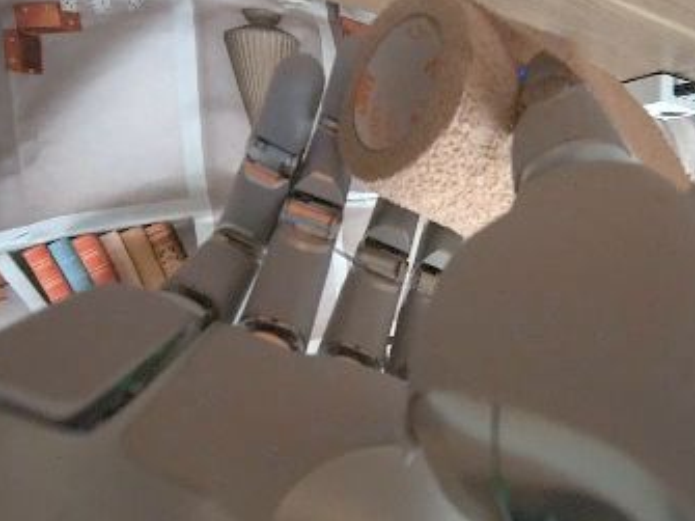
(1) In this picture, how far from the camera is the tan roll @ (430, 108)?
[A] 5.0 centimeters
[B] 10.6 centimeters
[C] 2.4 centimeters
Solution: B
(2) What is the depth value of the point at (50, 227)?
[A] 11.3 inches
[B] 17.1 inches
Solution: B
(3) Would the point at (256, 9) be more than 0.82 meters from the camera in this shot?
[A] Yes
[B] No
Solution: B
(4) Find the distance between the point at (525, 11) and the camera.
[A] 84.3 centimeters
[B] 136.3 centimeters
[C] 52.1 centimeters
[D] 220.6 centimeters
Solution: C
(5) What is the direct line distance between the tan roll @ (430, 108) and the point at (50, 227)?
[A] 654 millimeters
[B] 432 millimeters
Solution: B
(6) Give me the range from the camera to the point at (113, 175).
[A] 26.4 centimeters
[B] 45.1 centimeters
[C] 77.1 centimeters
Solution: B
